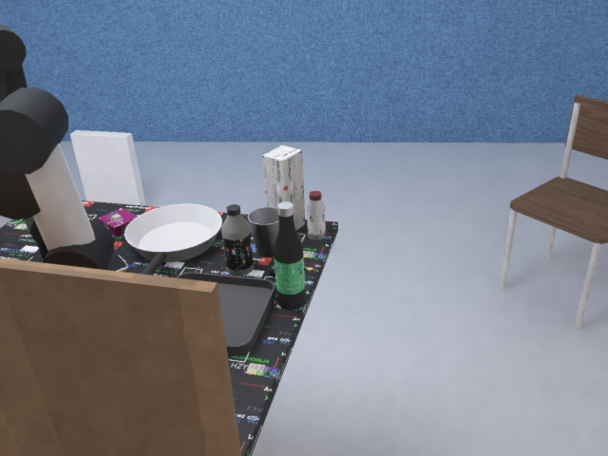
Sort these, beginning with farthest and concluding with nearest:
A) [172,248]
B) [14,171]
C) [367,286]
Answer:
1. [367,286]
2. [172,248]
3. [14,171]

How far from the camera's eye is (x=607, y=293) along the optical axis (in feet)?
8.98

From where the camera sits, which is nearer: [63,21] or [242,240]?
[242,240]

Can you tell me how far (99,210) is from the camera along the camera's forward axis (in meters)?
1.66

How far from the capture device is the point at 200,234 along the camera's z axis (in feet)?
4.96

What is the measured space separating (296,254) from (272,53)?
3315 mm

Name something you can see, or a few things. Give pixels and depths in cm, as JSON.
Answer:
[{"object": "bottle", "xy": [289, 261], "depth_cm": 117.1}, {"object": "pan", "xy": [173, 233], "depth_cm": 152.3}]

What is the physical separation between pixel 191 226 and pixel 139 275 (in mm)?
823

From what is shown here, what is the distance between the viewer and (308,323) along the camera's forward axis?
8.649ft

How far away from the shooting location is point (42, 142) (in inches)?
35.32

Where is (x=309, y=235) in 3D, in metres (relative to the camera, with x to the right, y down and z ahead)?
(0.013, 0.018, 1.475)

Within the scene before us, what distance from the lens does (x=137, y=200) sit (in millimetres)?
3430

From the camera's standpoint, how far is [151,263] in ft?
4.27

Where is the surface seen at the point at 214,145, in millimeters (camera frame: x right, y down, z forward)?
(-691, -633, 4536)

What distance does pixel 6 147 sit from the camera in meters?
0.90

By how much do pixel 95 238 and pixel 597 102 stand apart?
2.26 metres

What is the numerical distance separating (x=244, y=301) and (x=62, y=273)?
21.74 inches

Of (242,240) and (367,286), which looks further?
(367,286)
